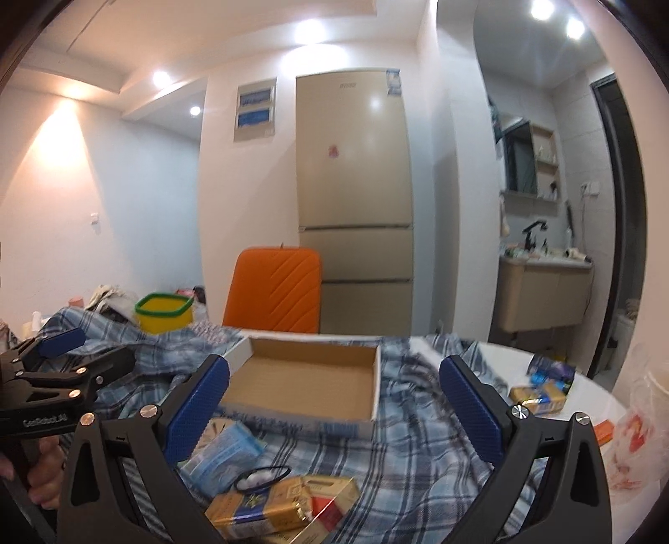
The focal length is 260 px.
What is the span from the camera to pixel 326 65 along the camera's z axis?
137.1 cm

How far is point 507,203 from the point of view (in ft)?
4.701

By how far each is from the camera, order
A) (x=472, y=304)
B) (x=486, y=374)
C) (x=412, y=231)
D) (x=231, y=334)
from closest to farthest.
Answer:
(x=486, y=374), (x=231, y=334), (x=412, y=231), (x=472, y=304)

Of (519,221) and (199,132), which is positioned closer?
(519,221)

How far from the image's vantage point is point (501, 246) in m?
1.237

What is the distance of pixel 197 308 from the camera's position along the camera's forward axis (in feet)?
7.923

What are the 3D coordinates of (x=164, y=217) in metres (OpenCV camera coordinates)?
(-2.131, -0.812, 2.629)

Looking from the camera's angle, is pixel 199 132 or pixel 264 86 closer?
pixel 264 86

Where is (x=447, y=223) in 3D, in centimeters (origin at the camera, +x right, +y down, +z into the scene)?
(63.0, -32.6, 130.9)

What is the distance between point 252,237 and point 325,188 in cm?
83.0

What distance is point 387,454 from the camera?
220 millimetres

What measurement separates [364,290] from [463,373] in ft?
3.579

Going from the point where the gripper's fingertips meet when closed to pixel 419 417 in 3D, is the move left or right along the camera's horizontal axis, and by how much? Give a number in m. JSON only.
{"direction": "right", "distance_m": 0.105}

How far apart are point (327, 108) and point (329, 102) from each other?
3.2cm

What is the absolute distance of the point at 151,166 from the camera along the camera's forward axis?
2.271 m

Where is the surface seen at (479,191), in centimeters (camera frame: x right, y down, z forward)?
(72.3, -45.4, 107.3)

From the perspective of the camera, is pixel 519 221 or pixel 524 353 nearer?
pixel 524 353

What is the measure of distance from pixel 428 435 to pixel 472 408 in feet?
0.750

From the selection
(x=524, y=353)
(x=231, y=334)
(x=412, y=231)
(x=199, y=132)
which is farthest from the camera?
(x=199, y=132)

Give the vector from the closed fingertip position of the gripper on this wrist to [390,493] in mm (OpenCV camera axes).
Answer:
(52, 164, 49)

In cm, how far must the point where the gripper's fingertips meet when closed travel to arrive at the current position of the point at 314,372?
30.3

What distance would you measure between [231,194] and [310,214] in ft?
2.927

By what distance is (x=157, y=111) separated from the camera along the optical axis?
1.831 meters

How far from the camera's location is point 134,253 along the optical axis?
2255 mm

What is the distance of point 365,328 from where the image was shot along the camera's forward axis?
1.217 m

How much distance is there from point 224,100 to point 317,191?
1.342 metres

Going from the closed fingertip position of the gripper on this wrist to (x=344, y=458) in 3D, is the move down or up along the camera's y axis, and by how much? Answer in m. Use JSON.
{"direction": "down", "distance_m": 0.155}
